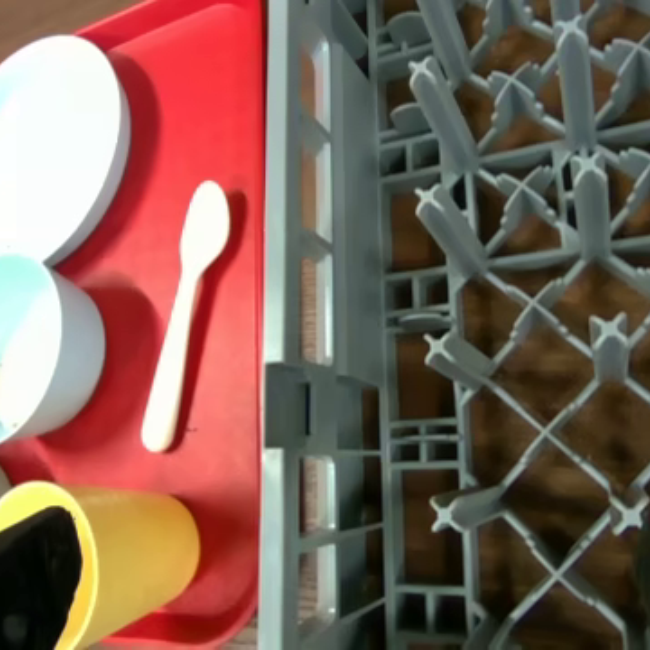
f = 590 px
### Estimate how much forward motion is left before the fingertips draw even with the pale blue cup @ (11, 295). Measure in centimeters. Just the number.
28.2

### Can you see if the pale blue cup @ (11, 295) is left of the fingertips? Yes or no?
yes

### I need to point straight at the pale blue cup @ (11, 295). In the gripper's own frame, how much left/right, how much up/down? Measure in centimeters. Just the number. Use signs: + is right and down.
-22.8, 7.0

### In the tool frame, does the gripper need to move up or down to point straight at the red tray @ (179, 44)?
up

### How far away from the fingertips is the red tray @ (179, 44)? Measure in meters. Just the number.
0.403

